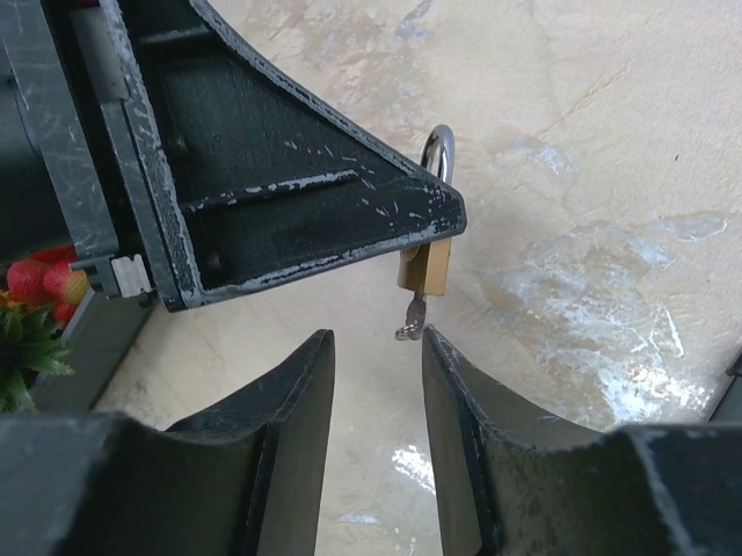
Q1. How far are the fingers' ends from the small brass padlock at column 423, row 265, in inches? Roughly is fine. Digits only.
A1. 1

